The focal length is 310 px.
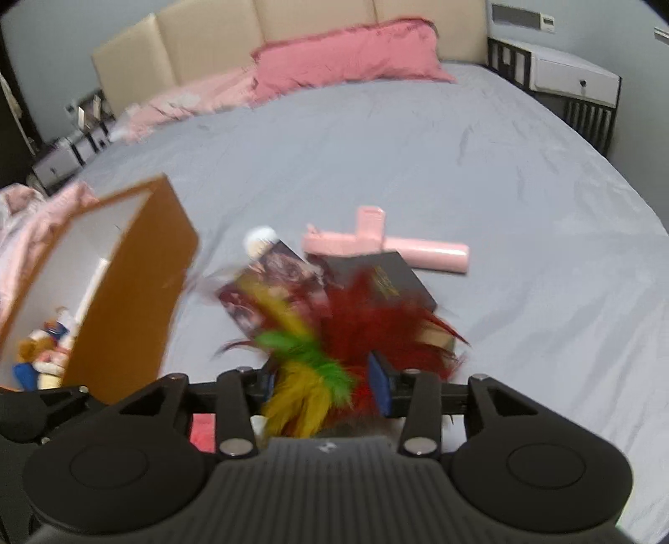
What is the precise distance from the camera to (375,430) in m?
0.200

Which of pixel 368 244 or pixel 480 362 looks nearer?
pixel 480 362

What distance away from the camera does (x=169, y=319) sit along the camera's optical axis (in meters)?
0.329

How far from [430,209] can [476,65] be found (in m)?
1.084

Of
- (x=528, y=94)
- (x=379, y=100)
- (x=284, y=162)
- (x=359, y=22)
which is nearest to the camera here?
(x=284, y=162)

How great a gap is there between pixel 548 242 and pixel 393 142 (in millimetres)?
339

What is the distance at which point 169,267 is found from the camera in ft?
1.113

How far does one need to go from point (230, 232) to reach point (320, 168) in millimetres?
191

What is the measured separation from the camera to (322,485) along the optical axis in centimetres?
4.4

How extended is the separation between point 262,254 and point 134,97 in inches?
61.25

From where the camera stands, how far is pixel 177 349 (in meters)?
0.312

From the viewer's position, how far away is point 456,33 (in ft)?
3.001

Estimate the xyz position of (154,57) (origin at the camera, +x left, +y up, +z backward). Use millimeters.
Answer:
(828, 1050, -1034)

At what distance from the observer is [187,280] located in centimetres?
38.0

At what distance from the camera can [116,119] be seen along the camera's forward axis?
126.4 cm

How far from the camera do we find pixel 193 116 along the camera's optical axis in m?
1.014

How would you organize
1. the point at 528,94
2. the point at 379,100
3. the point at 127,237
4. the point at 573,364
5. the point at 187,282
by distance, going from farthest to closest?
the point at 528,94 > the point at 379,100 > the point at 187,282 > the point at 127,237 > the point at 573,364

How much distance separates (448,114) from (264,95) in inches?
24.88

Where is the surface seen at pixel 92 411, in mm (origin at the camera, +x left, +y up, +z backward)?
(162, -90, -155)

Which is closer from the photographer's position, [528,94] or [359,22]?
[528,94]

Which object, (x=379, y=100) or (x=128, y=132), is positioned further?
(x=128, y=132)

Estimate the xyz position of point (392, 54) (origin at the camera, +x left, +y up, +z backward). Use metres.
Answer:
(-0.219, 0.771, -0.857)

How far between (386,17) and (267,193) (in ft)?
3.458
